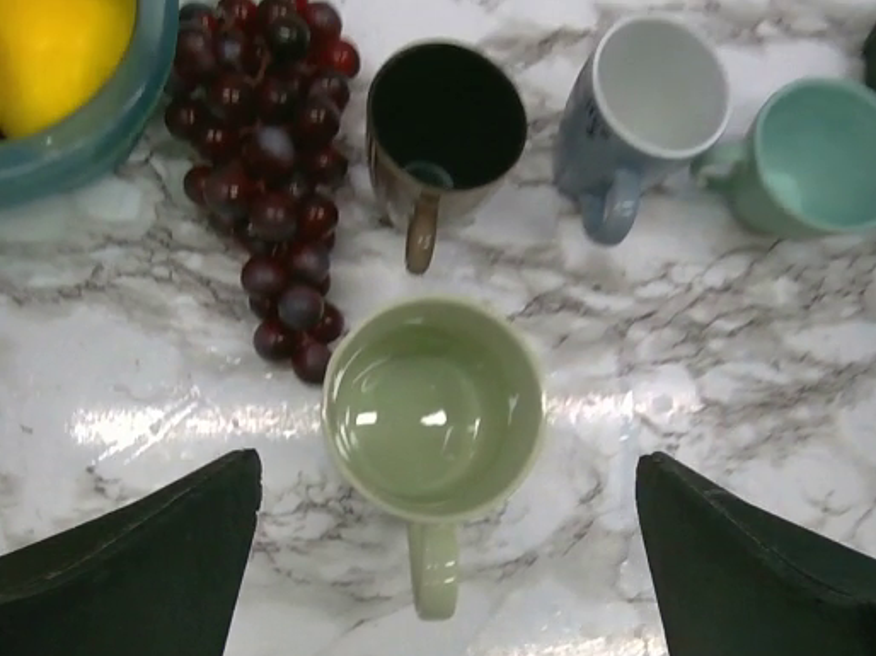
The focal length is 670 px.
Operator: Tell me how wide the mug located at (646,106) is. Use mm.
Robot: 61 mm.
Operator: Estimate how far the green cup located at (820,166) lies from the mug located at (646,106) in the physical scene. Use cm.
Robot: 12.4 cm.
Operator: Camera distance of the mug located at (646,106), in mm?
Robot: 342 mm.
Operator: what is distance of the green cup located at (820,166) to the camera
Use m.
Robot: 0.388 m.
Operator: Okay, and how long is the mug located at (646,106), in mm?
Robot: 98 mm.
